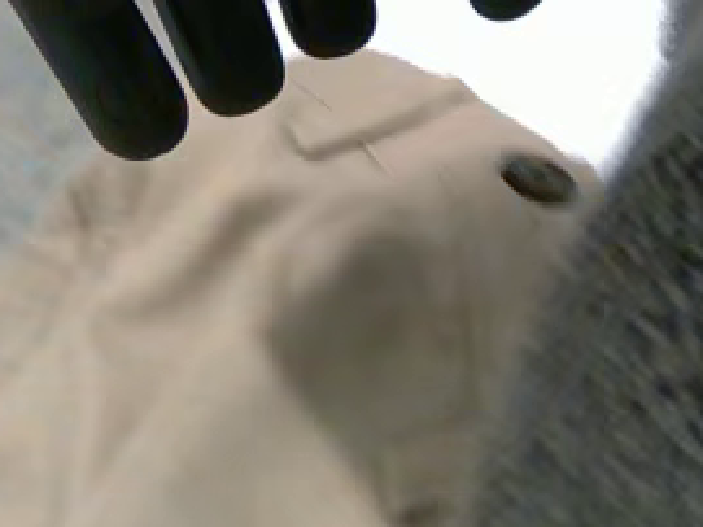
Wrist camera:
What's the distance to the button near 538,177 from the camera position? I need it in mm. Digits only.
222
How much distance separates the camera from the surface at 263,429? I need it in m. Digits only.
0.205
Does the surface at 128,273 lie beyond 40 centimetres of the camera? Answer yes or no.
No.
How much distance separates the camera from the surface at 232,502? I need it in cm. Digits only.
19.4
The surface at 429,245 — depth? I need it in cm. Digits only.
21.9
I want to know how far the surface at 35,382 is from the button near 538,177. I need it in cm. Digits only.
17.9
